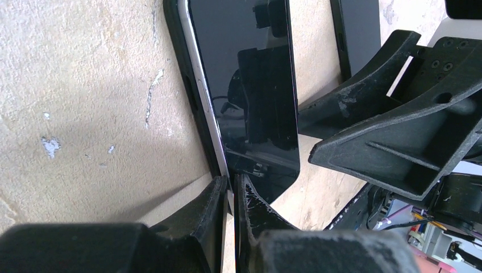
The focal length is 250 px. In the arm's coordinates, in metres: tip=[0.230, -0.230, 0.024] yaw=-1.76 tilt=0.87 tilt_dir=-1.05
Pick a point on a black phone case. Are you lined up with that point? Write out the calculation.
Black phone case: pixel (173, 20)
Where the gripper would land if it went straight down: (213, 169)
Gap right in the picture ≈ -0.024 m
Gap up in the picture ≈ 0.087 m
Picture right, in the arm's axes = (cos(yaw), sin(yaw)) = (cos(-1.76), sin(-1.76)) = (-0.188, -0.982)
Picture up, in the arm's axes = (-sin(yaw), cos(yaw)) = (0.982, -0.188)
Move = gap right * picture right + gap up * picture up = -0.024 * (-0.188, -0.982) + 0.087 * (0.982, -0.188) = (0.090, 0.007) m
Goal = tip + move = (0.230, -0.230) + (0.090, 0.007) = (0.320, -0.223) m
Distance to move = sqrt(0.090^2 + 0.007^2) = 0.090 m
Lined up (within 0.02 m)? 0.090 >= 0.02, so no
